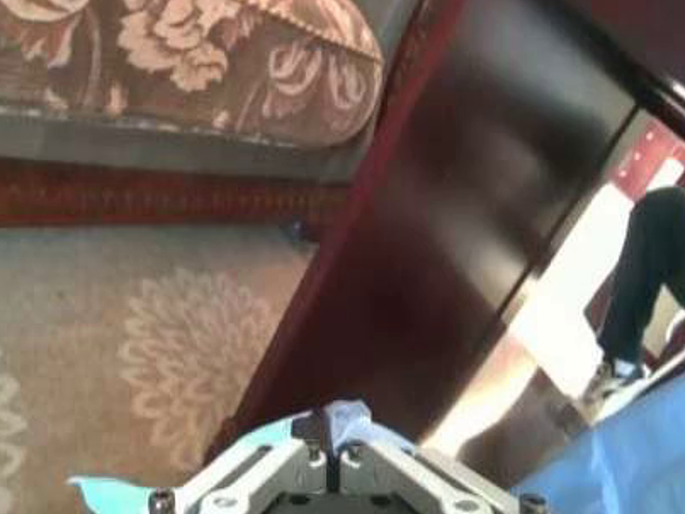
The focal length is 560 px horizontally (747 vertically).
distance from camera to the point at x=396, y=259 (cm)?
Estimated at 83 cm.
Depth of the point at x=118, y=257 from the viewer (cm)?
99 cm, roughly.
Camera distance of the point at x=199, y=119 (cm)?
82 cm from the camera.
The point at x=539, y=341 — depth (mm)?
Estimated at 1947 mm.
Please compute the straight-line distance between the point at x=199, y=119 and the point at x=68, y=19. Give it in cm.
About 24 cm, straight-line.
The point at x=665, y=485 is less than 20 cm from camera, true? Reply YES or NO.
NO
